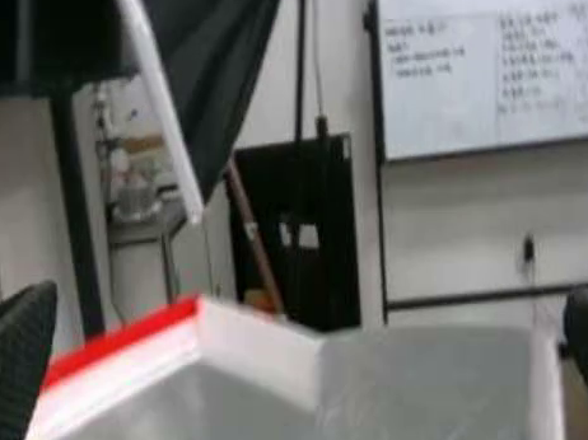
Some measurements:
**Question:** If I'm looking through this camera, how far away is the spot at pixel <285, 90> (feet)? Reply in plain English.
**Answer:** I'd estimate 8.4 feet.

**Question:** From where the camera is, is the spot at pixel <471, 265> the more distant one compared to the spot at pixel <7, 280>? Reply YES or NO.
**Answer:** YES

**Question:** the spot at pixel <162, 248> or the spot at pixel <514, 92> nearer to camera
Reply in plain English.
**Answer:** The spot at pixel <162, 248>, by the look of it.

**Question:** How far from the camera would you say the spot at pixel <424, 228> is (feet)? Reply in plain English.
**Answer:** Its depth is about 8.9 feet.

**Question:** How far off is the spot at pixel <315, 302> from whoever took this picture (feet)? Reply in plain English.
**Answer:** Close to 8.9 feet.

